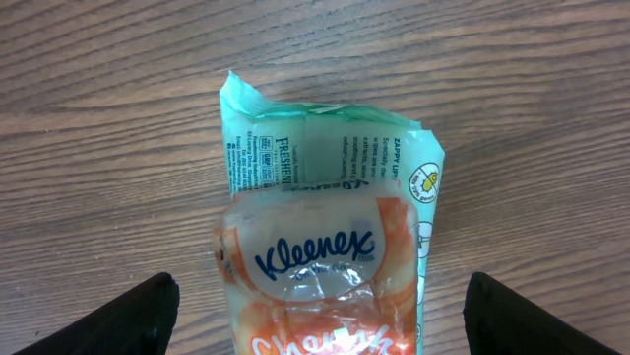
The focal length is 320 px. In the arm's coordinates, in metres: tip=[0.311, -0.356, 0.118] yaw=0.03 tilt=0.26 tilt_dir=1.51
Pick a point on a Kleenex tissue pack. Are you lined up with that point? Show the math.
Kleenex tissue pack: at (325, 248)
Where the gripper would land: (313, 291)
Gap right in the image ≈ 0.004 m
Gap up in the image ≈ 0.019 m
Image right, in the arm's axes = (cos(yaw), sin(yaw)) = (cos(0.03), sin(0.03)) = (1.000, 0.030)
Image up, in the arm's axes = (-sin(yaw), cos(yaw)) = (-0.030, 1.000)
Move = gap right × image right + gap up × image up = 0.004 × (1.000, 0.030) + 0.019 × (-0.030, 1.000) = (0.003, 0.019) m
Goal = tip + move = (0.311, -0.356) + (0.003, 0.019) = (0.314, -0.337) m
Length of the move = √(0.003² + 0.019²) = 0.019 m
Lined up (within 0.02 m)? 0.019 < 0.02, so yes
